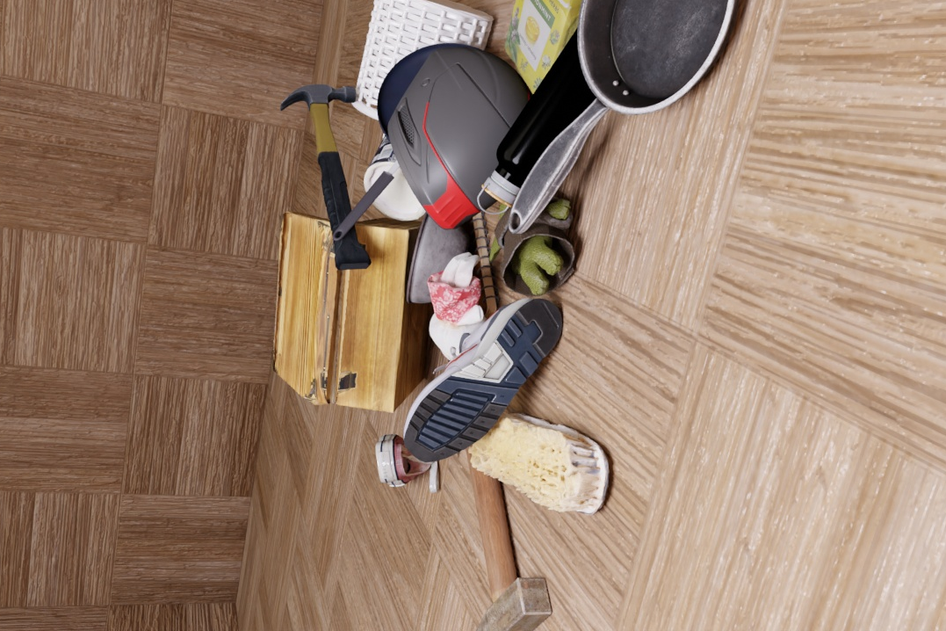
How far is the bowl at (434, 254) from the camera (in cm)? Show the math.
Opposite edges: (433, 219), (409, 303)
Real size ≈ 12.4 cm
Size in the image = √((433 − 409)² + (303 − 219)²) = 87 px
Focal length ≈ 810 px
Distance = focal length × real size / size in the image = 810 × 12.4 / 87 = 115.4 cm
